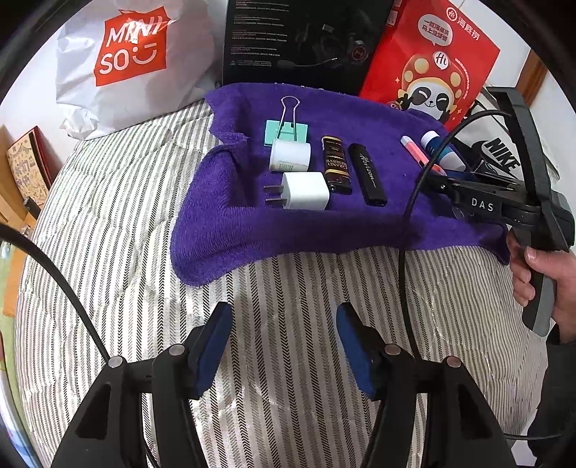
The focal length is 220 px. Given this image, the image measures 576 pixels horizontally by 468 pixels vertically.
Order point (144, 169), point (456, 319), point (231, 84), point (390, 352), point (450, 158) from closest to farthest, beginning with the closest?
point (390, 352), point (456, 319), point (144, 169), point (231, 84), point (450, 158)

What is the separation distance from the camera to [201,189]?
0.128m

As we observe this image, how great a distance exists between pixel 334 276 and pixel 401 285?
0.194 ft

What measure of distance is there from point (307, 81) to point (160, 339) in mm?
343

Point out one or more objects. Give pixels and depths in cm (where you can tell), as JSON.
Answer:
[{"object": "white Miniso bag", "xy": [133, 61]}, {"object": "towel", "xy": [251, 223], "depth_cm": 12.0}, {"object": "striped bedding", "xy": [119, 215], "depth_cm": 14.8}]

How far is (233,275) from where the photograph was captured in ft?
0.469

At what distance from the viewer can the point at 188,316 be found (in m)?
0.125

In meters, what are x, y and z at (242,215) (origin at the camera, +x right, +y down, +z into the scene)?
(-0.023, -0.019, 0.119)

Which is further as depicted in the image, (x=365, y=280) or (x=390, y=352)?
(x=365, y=280)

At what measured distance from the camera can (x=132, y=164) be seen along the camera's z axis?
17.4 centimetres

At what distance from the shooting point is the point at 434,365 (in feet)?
0.200

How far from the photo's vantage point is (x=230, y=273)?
5.66 inches

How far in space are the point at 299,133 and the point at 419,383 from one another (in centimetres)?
21.6

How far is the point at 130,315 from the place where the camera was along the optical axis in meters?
0.116

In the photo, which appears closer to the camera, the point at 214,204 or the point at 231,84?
the point at 214,204

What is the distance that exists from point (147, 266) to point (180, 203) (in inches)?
2.25

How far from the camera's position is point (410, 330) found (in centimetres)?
14.0

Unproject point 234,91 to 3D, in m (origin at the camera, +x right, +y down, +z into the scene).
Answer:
(-0.055, -0.174, 0.193)
